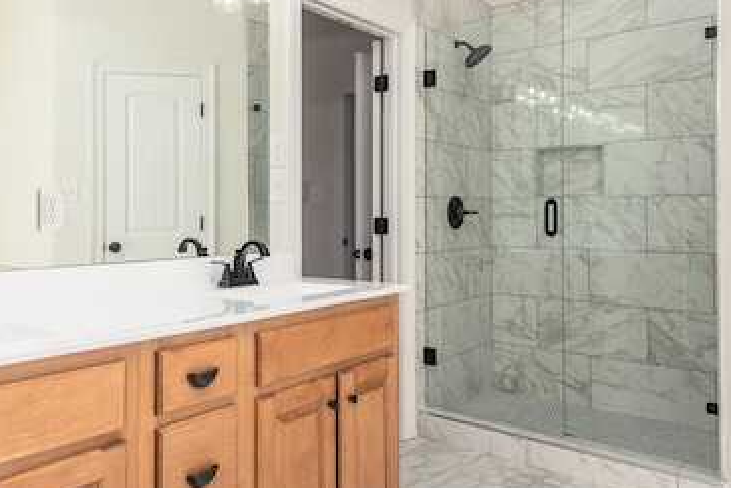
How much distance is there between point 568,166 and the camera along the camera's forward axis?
370cm

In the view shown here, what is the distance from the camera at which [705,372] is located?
331cm

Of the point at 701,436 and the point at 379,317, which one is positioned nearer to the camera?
the point at 379,317

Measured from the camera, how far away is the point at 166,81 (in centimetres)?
204

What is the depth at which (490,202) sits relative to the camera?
391cm

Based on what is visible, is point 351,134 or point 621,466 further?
point 351,134

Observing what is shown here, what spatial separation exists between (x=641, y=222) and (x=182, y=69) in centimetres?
255

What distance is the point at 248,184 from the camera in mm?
2307

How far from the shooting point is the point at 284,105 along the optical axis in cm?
244

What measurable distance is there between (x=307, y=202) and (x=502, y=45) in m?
1.76

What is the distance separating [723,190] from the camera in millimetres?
2429

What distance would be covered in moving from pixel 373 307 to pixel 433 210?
1.48 metres

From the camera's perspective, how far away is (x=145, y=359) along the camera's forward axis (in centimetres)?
130

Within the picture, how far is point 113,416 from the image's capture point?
4.05 feet

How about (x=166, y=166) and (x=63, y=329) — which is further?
(x=166, y=166)

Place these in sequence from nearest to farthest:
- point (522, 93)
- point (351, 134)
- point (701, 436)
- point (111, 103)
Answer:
point (111, 103) → point (701, 436) → point (522, 93) → point (351, 134)

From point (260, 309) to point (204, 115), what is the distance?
0.88 meters

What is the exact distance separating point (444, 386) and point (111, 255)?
83.6 inches

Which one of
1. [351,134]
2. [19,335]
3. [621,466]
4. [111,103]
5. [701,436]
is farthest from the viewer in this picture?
[351,134]

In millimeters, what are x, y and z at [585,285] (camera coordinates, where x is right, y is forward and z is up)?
(1234, 3670, -232)

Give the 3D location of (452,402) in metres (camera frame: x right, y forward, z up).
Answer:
(0.46, 3.49, -0.86)

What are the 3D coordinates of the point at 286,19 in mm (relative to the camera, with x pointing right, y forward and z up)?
(-306, 2436, 868)

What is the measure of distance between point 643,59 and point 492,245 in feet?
4.25
